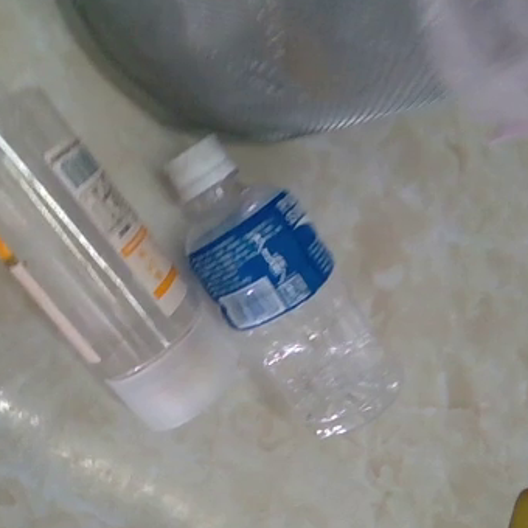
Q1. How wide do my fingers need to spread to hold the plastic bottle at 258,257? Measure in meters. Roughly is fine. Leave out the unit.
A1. 0.06

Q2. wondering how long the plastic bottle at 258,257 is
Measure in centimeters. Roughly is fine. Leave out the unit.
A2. 16

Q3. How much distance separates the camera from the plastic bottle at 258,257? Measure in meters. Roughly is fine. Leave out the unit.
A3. 0.28

